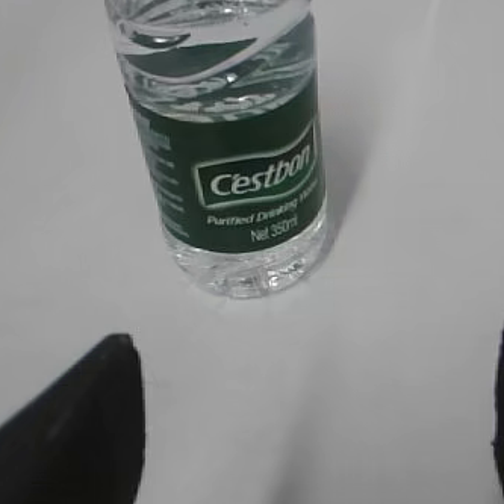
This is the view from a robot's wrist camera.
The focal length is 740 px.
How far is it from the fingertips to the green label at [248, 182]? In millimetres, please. 116 millimetres
